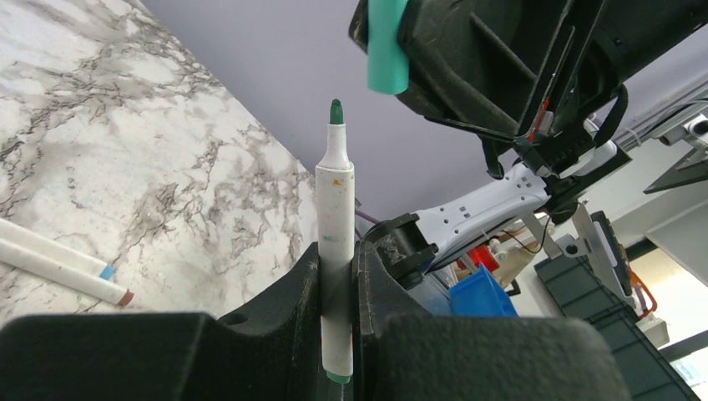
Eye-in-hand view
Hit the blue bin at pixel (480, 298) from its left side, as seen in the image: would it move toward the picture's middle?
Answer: no
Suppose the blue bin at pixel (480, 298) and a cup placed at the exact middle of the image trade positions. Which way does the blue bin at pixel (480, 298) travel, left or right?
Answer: left
